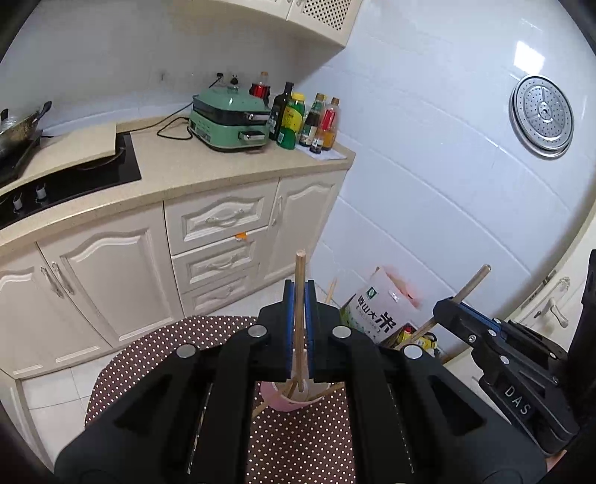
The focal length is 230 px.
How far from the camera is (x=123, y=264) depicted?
522mm

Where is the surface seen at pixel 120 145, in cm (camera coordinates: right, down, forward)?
(-60.6, -28.6, 56.6)

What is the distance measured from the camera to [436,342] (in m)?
0.88

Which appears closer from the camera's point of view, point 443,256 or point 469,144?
point 469,144

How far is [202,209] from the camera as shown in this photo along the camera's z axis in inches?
24.83

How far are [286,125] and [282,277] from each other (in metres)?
0.85

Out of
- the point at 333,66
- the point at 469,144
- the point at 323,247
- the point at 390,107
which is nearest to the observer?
the point at 469,144

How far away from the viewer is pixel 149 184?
48.9 cm

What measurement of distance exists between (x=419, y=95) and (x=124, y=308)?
1355mm

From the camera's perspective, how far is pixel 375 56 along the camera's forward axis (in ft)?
2.45

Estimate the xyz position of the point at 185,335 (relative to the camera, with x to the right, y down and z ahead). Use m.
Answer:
(-0.198, 0.185, 0.335)

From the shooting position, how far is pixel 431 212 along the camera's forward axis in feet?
2.65

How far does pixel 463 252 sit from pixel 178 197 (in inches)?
39.47

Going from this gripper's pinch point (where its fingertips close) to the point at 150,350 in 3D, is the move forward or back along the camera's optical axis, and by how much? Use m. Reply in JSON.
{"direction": "forward", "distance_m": 0.157}

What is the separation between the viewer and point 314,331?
0.256ft

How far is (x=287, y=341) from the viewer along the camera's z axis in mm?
75

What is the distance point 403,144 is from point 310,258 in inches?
33.76

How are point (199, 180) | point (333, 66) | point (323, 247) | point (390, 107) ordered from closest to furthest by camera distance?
1. point (199, 180)
2. point (390, 107)
3. point (333, 66)
4. point (323, 247)

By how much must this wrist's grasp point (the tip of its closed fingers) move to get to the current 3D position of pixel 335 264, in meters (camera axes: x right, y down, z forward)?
(0.205, 0.161, 1.136)

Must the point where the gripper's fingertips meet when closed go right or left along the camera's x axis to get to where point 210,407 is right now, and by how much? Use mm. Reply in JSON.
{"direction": "left", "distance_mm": 23}

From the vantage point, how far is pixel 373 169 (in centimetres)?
94.8

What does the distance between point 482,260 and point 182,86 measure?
1.44m

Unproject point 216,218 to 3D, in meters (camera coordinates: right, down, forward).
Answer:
(-0.260, -0.035, 0.697)

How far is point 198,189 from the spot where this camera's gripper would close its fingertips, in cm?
53.7

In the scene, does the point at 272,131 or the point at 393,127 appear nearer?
the point at 393,127

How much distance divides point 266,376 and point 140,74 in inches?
42.47
